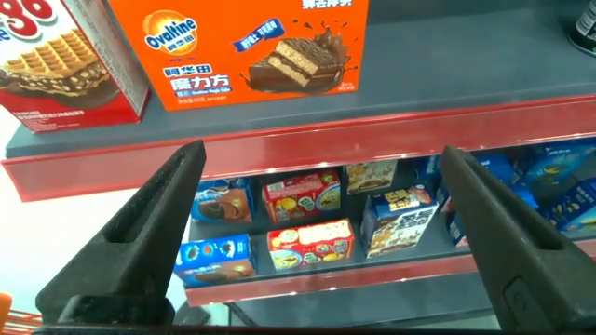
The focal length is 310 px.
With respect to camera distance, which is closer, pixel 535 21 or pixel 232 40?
pixel 232 40

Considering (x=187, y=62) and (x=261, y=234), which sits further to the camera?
(x=261, y=234)

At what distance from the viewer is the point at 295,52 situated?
22.6 centimetres

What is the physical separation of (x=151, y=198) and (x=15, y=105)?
0.219m

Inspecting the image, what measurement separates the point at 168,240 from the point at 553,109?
1.056 feet

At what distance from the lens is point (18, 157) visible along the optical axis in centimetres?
23.8

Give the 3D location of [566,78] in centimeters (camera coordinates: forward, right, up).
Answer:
(27.5, 23.9, 8.4)

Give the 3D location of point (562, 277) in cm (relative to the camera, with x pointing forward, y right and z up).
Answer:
(7.1, 6.1, -2.5)

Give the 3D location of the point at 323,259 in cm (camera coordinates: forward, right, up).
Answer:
(56.7, 4.4, -16.1)

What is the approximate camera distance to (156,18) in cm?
19.6

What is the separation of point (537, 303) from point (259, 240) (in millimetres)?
540

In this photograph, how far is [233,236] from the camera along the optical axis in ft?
1.734

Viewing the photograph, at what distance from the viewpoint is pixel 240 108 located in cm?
25.5

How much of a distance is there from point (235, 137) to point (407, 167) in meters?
0.467

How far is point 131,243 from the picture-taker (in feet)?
0.261

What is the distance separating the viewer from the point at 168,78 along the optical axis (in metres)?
0.232

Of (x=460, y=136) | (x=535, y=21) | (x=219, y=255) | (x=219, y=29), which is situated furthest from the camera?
(x=219, y=255)

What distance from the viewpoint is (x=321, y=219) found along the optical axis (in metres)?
0.612

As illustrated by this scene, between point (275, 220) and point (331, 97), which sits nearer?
point (331, 97)

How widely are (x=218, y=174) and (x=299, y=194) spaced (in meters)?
0.322

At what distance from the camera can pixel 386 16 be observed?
0.346 metres

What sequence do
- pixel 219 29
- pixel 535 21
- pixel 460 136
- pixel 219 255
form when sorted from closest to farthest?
pixel 219 29 → pixel 460 136 → pixel 535 21 → pixel 219 255

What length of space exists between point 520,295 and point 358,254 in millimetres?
513
